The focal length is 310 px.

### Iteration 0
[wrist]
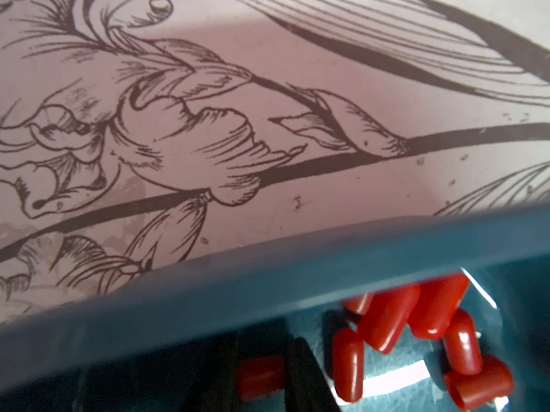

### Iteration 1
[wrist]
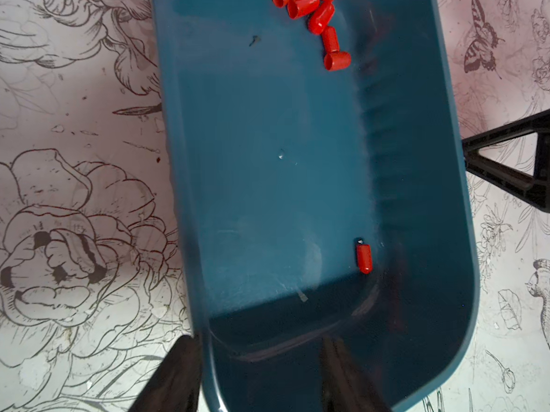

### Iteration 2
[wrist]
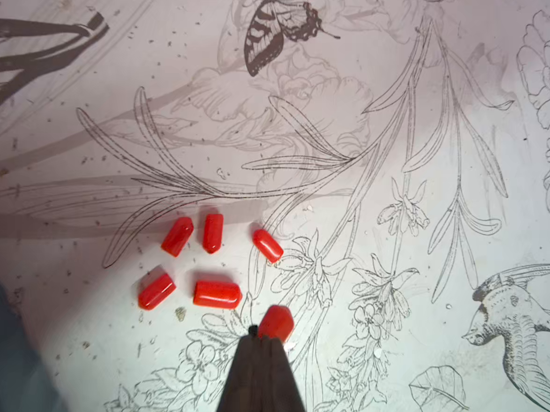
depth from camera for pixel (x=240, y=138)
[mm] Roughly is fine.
169 millimetres

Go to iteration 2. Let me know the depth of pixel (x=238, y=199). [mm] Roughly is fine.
168 millimetres

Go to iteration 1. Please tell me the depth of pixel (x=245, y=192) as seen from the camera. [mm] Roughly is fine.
184 millimetres

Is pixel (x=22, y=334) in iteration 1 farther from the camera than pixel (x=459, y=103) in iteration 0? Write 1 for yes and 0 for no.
1

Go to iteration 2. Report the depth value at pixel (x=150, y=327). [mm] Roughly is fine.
153 millimetres

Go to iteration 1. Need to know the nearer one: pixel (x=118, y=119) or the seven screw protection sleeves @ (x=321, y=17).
Pixel (x=118, y=119)

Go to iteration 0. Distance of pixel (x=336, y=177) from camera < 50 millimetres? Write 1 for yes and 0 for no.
0

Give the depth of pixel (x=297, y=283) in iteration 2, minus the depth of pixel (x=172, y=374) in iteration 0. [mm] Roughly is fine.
83 millimetres

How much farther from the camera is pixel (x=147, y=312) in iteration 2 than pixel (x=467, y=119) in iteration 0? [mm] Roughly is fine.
48 millimetres

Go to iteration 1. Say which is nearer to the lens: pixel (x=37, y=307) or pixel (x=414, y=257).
Pixel (x=37, y=307)

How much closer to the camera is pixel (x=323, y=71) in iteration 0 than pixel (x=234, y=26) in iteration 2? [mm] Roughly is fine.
71 millimetres

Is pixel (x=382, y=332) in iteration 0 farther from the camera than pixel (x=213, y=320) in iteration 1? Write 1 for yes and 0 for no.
0

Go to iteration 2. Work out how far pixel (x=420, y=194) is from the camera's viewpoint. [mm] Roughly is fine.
212 millimetres

